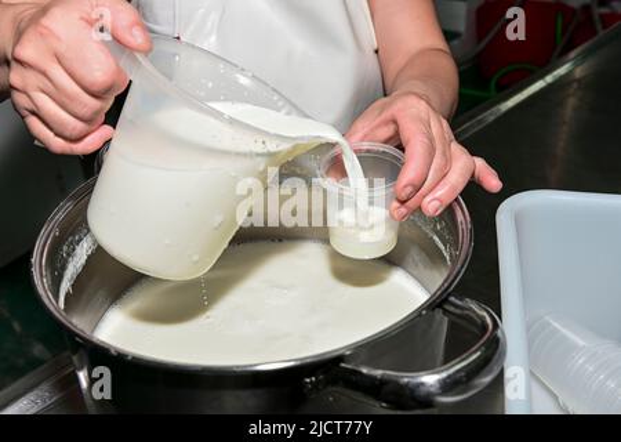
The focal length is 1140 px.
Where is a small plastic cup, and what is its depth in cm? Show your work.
Location: (348, 209)
Endpoints: (360, 258), (363, 142)
Size in pixels = sqrt((363 - 360)**2 + (258 - 142)**2) = 116 px
Physical size ~ 9.9 cm
Distance = focal length * physical size / size in pixels = 1140 * 9.9 / 116 = 97.3 cm
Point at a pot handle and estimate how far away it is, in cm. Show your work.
Location: (434, 379)
Endpoints: (313, 388), (504, 340)
Size in pixels = sqrt((504 - 313)**2 + (388 - 340)**2) = 197 px
Physical size ~ 13.2 cm
Distance = focal length * physical size / size in pixels = 1140 * 13.2 / 197 = 76.4 cm
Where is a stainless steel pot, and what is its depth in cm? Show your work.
Location: (280, 383)
Endpoints: (44, 304), (504, 341)
Size in pixels = sqrt((504 - 44)**2 + (341 - 304)**2) = 461 px
Physical size ~ 31.9 cm
Distance = focal length * physical size / size in pixels = 1140 * 31.9 / 461 = 78.9 cm
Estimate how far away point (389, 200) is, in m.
0.948
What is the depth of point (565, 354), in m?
0.969
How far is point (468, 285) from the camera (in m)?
1.090
